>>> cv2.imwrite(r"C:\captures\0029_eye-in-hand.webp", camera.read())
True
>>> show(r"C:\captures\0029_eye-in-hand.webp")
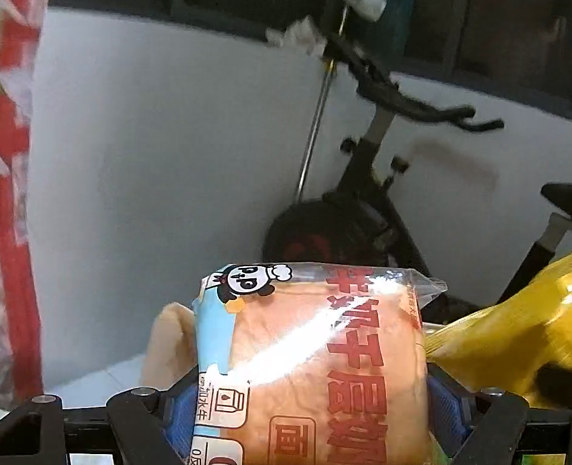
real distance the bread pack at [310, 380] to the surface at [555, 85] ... 145.6 centimeters.
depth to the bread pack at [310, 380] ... 12.9 centimeters.
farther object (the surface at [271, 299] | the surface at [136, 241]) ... The surface at [136, 241].
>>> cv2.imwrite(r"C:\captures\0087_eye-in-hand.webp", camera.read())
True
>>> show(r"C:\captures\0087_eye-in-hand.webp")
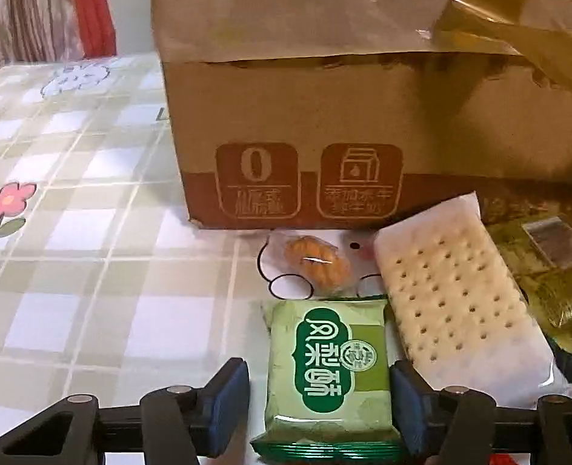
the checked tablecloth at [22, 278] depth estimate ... 20.5 centimeters.
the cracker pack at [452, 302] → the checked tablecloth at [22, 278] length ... 20.3 centimeters.
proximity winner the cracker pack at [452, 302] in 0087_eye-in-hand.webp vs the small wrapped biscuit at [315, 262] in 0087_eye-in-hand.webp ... The cracker pack.
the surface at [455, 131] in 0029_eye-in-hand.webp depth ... 135.6 centimeters.
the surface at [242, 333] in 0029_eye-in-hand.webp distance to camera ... 14.0 centimeters.
